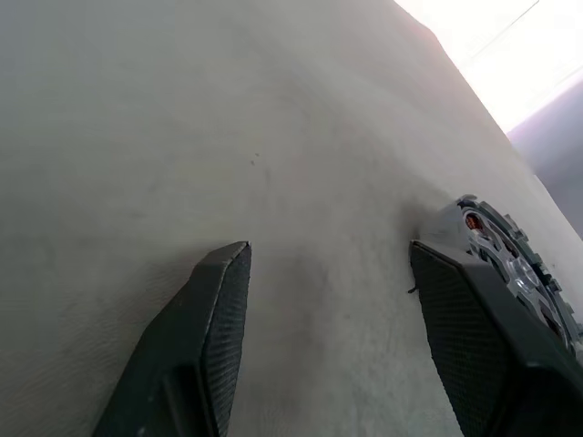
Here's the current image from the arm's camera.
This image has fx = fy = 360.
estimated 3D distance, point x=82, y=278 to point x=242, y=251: 4.0cm
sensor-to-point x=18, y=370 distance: 6.6cm
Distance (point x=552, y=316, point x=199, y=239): 20.1cm
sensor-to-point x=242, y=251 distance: 10.2cm
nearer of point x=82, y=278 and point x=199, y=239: point x=82, y=278
